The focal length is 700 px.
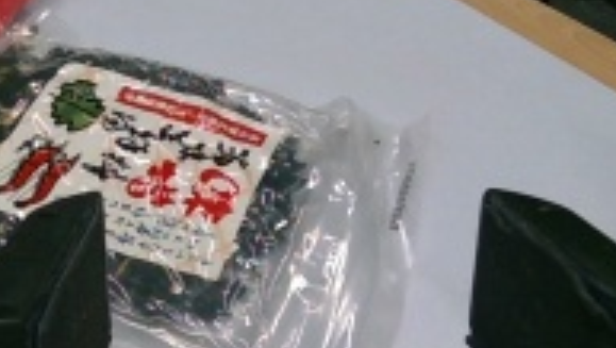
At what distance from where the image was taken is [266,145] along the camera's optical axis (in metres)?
0.344

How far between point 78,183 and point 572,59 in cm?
33.0

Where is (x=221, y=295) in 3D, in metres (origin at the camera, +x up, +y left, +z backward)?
(-0.050, 0.036, -0.285)

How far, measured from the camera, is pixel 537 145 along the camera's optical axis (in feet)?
1.281

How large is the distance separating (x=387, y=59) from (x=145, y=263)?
0.704 feet

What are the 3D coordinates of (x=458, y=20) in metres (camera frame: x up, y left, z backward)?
(0.100, -0.096, -0.468)

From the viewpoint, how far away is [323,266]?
30.9cm

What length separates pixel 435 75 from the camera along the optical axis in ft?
1.399

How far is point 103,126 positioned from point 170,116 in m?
0.034

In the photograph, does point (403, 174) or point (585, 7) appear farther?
point (585, 7)

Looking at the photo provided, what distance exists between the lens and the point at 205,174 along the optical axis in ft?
1.053

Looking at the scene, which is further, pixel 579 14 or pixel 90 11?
pixel 579 14

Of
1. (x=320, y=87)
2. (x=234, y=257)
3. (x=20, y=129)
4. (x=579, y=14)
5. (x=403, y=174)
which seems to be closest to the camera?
(x=234, y=257)

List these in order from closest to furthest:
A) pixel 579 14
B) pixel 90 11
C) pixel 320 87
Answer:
pixel 320 87 < pixel 90 11 < pixel 579 14

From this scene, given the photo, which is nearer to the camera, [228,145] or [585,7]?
[228,145]

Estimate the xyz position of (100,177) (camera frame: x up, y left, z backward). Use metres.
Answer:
(-0.002, 0.095, -0.310)

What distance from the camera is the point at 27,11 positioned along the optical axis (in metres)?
0.436

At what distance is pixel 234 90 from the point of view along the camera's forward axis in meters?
0.369

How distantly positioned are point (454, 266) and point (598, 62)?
0.734 feet

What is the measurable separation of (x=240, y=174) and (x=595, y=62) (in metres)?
0.274

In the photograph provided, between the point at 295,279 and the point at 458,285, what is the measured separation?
0.247ft

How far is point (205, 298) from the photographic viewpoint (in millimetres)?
284

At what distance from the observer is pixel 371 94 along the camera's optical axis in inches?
16.11
